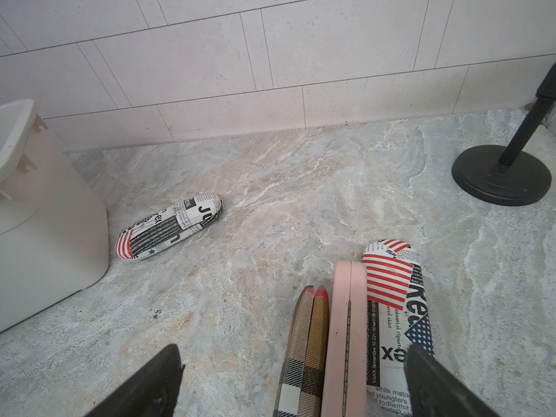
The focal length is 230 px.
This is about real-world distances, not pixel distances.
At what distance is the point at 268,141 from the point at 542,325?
1.575 ft

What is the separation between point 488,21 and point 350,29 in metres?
0.22

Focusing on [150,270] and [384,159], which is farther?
[384,159]

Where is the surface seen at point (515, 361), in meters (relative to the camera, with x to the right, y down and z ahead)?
(0.222, 0.133, 0.200)

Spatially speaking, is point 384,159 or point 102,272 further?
point 384,159

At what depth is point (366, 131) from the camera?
1.547 feet

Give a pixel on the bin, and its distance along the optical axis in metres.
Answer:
[20,217], 0.250 metres

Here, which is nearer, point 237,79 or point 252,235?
point 252,235

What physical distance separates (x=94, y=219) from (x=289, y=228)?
1.033ft

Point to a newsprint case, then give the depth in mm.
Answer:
(170, 226), 350 mm

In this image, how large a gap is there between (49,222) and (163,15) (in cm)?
38.5

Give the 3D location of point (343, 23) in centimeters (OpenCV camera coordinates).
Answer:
(11.5, -29.8, 41.7)

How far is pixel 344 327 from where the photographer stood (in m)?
0.18

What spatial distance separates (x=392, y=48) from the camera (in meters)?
0.43

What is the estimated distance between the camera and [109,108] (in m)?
0.59

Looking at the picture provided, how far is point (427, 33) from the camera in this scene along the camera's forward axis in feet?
1.34

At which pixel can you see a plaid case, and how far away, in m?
(301,346), 0.190 m

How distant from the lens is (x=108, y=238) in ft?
1.35

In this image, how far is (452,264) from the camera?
26.9 centimetres

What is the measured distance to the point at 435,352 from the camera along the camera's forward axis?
21.8 cm
